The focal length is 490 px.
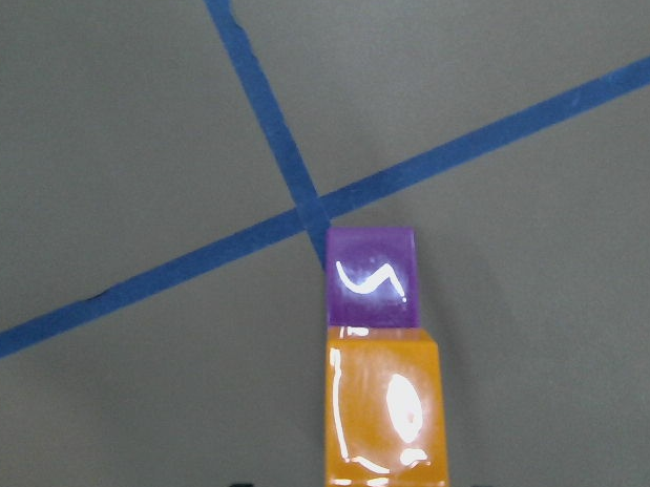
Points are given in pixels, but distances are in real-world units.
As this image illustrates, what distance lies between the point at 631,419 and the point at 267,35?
207mm

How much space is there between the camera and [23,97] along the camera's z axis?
0.20 metres

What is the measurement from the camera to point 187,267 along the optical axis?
19.7 cm

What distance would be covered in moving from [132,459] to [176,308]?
67mm

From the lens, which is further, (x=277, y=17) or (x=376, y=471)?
(x=277, y=17)

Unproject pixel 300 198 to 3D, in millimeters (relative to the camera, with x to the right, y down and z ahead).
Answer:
(-10, -18, 193)

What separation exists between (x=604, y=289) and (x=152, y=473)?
0.645 feet

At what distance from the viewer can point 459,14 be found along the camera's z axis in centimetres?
18.6

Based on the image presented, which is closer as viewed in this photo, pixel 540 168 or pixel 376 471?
pixel 376 471

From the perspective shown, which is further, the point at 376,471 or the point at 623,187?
the point at 623,187

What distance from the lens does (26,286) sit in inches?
7.94

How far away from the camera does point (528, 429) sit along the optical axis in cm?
19.2

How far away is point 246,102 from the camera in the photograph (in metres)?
0.19

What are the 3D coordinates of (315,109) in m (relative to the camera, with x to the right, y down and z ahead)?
(-0.004, -0.053, 0.191)

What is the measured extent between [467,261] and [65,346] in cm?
16.8

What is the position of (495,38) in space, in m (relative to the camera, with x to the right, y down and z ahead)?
(0.065, -0.079, 0.186)

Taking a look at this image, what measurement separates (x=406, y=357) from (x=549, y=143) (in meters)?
0.11

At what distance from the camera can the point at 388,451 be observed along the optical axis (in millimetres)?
133

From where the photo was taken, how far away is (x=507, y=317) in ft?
0.62

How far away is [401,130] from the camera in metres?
0.19
